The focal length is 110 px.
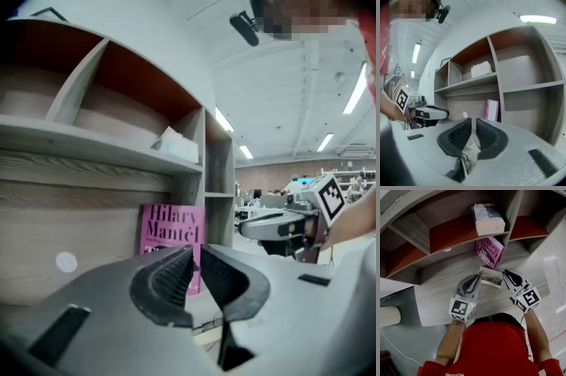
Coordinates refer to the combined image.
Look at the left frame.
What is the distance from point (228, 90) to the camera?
1.541m

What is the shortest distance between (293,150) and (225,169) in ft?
15.922

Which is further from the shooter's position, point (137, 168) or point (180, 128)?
point (180, 128)

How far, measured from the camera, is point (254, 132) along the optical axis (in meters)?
2.670

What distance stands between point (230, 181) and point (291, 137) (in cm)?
385.4

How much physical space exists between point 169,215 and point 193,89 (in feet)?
2.196

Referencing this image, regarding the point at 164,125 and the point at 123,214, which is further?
the point at 164,125

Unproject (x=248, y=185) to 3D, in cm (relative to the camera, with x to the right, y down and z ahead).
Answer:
(268.5, -11.5, 450.0)

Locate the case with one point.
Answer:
(207,323)

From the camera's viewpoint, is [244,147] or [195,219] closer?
[195,219]

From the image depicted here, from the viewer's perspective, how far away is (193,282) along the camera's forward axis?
20.4cm

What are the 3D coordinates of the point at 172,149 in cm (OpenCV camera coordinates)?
(-3.2, -7.8, 21.5)

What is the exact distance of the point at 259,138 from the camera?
2.890 metres

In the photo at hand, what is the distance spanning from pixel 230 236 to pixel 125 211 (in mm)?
451

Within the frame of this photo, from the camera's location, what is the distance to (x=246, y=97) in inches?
63.08

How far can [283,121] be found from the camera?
6.376 feet

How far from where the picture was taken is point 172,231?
25.4 cm

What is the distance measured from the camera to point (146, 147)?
17.3 centimetres
